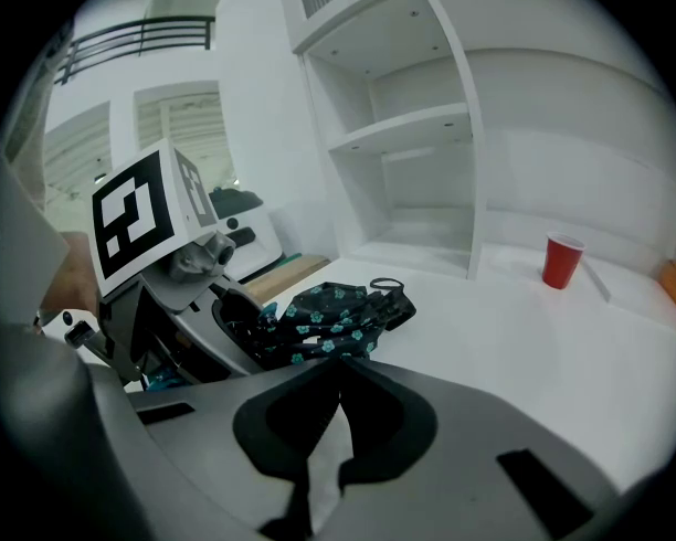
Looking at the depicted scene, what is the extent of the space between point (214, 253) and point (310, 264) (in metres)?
0.638

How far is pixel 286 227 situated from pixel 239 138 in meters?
0.747

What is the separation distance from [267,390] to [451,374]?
0.169 metres

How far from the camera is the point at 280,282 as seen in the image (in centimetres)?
65.4

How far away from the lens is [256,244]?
816 millimetres

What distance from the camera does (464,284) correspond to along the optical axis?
0.776 ft

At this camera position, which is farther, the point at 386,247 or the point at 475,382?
the point at 386,247

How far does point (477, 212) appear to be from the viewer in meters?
0.193

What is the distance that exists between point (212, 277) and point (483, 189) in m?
0.329

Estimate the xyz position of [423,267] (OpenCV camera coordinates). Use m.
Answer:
(0.163, -0.006, 0.299)

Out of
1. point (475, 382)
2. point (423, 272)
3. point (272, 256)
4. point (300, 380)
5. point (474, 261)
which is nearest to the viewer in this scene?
point (300, 380)

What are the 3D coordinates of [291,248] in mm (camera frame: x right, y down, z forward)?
(-283, -131, 987)

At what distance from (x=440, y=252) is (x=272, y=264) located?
82.0 centimetres

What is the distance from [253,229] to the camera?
798mm

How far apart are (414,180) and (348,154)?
0.212 metres

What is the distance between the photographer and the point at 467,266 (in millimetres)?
261

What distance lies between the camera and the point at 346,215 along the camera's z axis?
396mm

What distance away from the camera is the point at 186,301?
0.074 metres

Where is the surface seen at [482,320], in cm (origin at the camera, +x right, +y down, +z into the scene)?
(18.6, 6.4, 17.0)

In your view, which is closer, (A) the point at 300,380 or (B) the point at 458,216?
(A) the point at 300,380

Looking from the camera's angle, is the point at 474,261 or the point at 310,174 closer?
the point at 474,261

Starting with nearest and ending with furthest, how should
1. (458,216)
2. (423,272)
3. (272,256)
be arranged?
(423,272) < (458,216) < (272,256)

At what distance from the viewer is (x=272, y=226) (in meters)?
0.891
